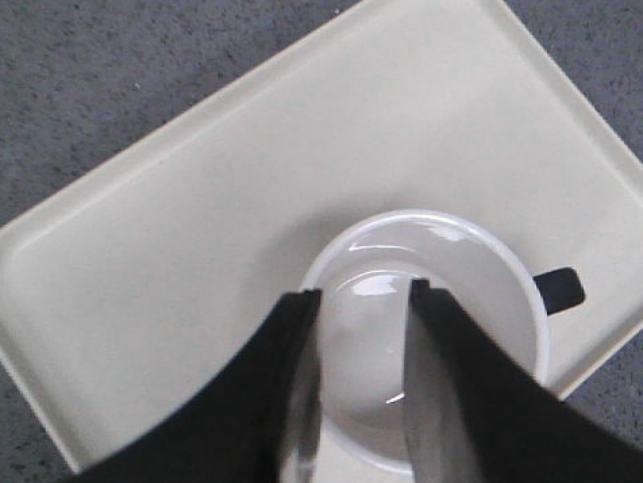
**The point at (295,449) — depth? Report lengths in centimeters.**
The point at (295,449) sits about 9.0 cm away.

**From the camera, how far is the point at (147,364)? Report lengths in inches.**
The camera is 12.6 in from the point at (147,364).

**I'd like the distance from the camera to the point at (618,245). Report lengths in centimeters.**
The point at (618,245) sits about 34.1 cm away.

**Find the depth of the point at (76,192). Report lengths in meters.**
Estimated at 0.325 m.

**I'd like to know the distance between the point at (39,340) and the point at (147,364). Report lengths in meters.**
That's roughly 0.050 m.

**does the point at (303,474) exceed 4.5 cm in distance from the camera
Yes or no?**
yes

